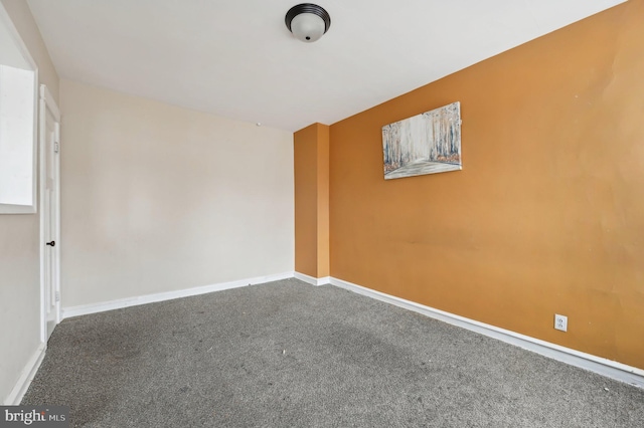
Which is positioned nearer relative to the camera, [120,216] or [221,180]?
[120,216]

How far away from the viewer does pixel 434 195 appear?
9.40 ft

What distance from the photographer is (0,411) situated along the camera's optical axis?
132cm

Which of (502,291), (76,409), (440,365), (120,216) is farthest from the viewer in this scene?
(120,216)

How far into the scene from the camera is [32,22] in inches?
75.5

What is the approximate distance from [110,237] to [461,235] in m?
3.88

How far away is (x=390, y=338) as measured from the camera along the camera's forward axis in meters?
2.39

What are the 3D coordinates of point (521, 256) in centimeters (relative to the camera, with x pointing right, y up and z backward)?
(170, -36, -224)

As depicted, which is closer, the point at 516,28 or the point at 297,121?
the point at 516,28

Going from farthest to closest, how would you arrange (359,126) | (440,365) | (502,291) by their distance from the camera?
(359,126) → (502,291) → (440,365)

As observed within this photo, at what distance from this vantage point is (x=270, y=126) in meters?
4.26

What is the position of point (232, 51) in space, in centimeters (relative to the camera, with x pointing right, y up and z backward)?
(-79, 144, -233)

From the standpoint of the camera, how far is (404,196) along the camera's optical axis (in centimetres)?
317

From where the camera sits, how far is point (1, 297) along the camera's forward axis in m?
1.42

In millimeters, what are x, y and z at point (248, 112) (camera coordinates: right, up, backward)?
(-1032, 1425, -3670)

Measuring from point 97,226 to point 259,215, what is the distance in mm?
1971

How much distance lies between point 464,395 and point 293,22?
2757mm

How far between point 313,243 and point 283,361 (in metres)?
2.25

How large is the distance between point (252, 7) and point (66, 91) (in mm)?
2471

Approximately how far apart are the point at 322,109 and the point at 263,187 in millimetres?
1524

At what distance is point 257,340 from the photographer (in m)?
2.34

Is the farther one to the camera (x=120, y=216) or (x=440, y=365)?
(x=120, y=216)

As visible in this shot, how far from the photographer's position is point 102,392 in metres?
1.64
